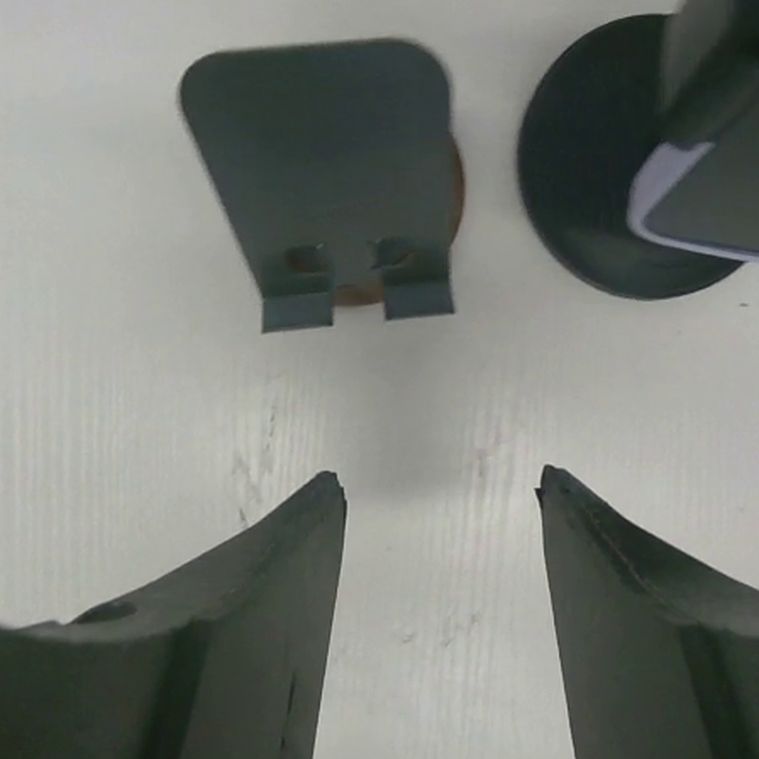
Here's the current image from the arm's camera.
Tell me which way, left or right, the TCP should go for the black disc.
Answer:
right
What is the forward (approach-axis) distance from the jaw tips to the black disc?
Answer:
0.167 m
